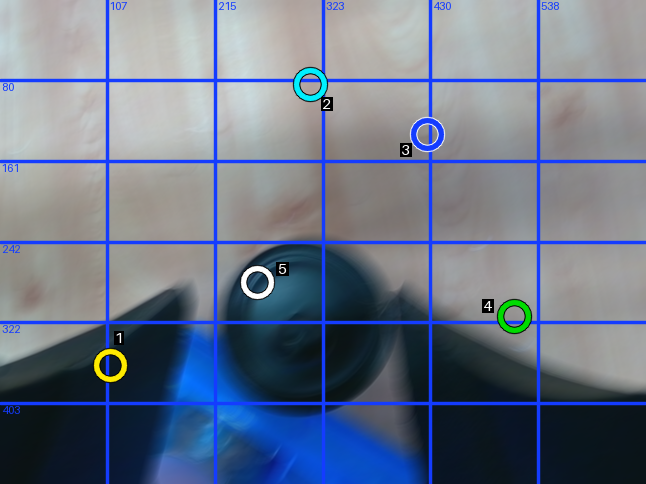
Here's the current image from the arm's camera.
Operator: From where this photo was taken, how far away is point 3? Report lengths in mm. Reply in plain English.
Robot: Looking through the camera, point 3 is about 271 mm away.
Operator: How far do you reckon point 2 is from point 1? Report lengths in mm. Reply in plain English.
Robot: Between point 2 and point 1, the distance is 225 mm.
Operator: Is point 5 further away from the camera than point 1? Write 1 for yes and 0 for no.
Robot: 1
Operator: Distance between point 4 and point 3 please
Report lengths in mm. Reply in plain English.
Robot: Point 3 lies at a distance from point 4 of about 122 mm.
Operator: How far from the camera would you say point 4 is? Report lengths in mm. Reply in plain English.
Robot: Relative to the camera, point 4 sits at a depth of 264 mm.
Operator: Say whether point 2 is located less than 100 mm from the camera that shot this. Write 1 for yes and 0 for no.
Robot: 0
